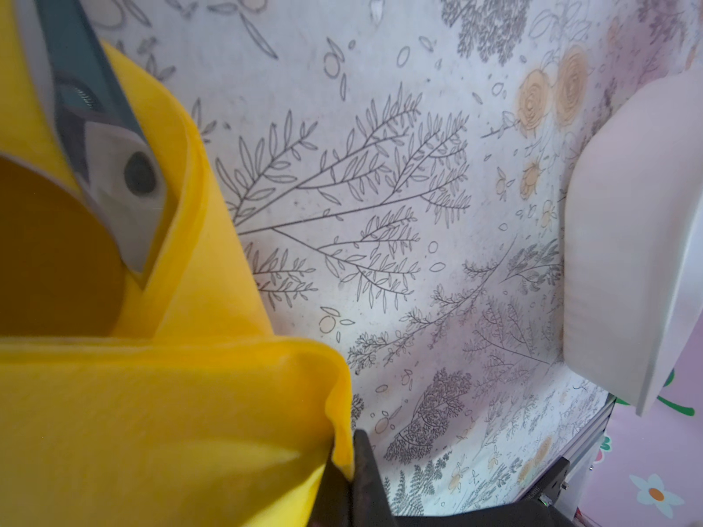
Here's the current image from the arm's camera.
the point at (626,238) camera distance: 17.8 cm
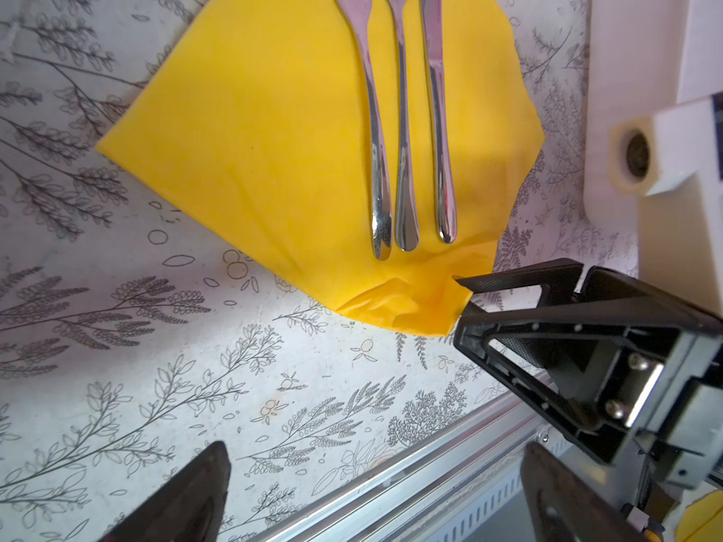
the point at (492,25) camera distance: 19.1 cm
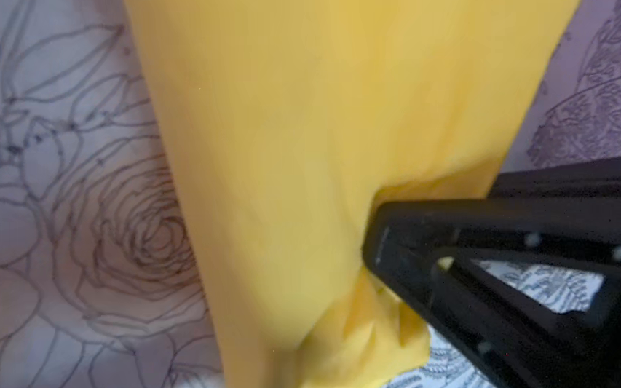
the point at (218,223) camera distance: 9.0 cm
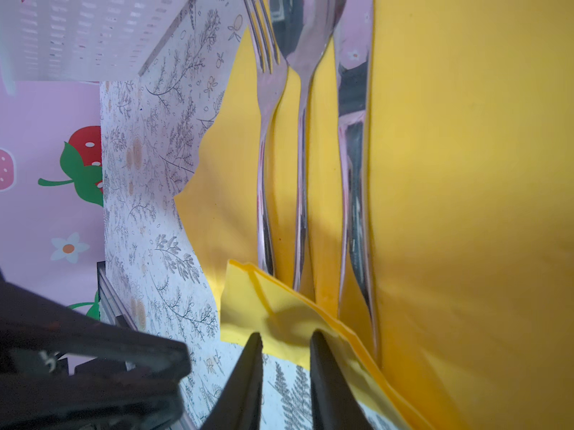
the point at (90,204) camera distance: 52.5 cm
